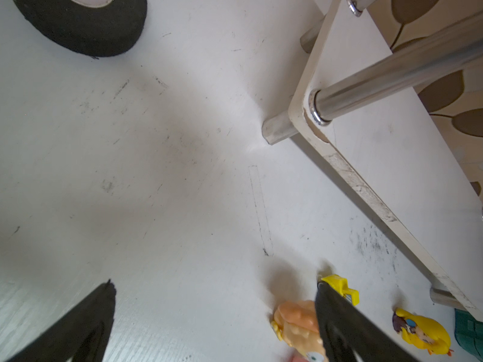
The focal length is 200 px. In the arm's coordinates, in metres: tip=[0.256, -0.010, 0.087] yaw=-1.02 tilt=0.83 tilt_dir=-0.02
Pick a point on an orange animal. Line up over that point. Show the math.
Orange animal: pixel (296, 326)
Where the gripper would land: (166, 265)
Error right in the picture ~ 0.102 m
Error up in the picture ~ -0.048 m
Picture right, in the arm's axes = (cos(yaw), sin(yaw)) = (cos(-1.02), sin(-1.02)) = (0.523, -0.852)
Picture up, in the arm's axes = (-sin(yaw), cos(yaw)) = (0.852, 0.523)
Move = error right * picture right + error up * picture up = 0.102 * (0.523, -0.852) + (-0.048) * (0.852, 0.523) = (0.012, -0.112) m
Target = tip + move = (0.256, -0.010) + (0.012, -0.112) = (0.268, -0.122) m
Length of the move = sqrt(0.012**2 + (-0.112)**2) = 0.113 m
Already lined up (within 0.02 m)? 0.113 >= 0.02, so no
